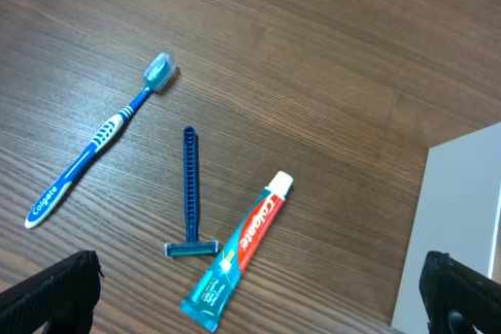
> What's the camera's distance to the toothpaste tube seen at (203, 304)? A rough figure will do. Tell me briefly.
273 millimetres, roughly.
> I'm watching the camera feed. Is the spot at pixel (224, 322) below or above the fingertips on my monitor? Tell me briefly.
The spot at pixel (224, 322) appears below the fingertips in the photo.
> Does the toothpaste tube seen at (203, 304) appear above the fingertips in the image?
No.
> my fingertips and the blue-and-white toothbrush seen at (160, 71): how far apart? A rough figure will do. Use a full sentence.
The fingertips are 252 millimetres from the blue-and-white toothbrush seen at (160, 71).
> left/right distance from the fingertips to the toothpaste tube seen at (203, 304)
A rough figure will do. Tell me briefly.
Should be 47 millimetres to the left.
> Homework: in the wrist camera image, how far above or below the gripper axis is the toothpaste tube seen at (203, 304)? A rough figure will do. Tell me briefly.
A correction of 162 millimetres down.
